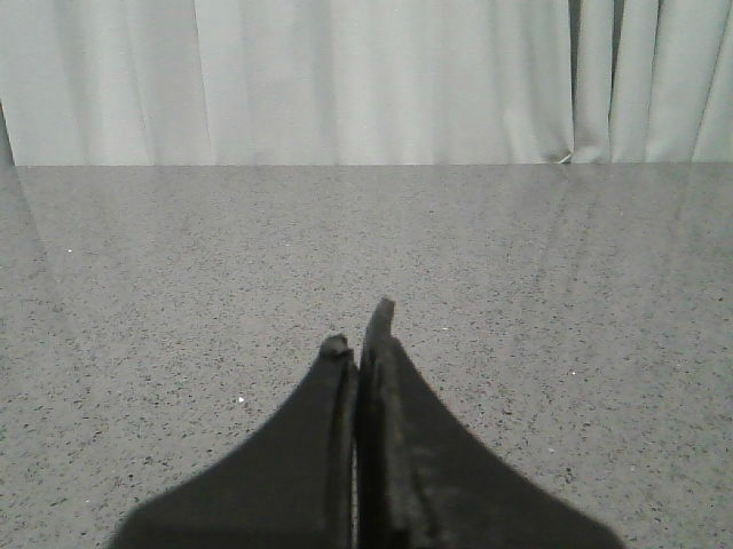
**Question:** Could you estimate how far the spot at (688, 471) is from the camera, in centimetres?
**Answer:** 31.2 centimetres

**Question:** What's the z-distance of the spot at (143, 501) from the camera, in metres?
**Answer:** 0.299 metres

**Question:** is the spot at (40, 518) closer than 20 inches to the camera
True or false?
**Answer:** True

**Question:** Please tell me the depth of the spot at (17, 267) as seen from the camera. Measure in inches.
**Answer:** 21.4 inches

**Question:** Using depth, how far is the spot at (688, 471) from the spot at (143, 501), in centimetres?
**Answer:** 29.6 centimetres

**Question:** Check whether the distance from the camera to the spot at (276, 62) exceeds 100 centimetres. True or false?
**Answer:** False

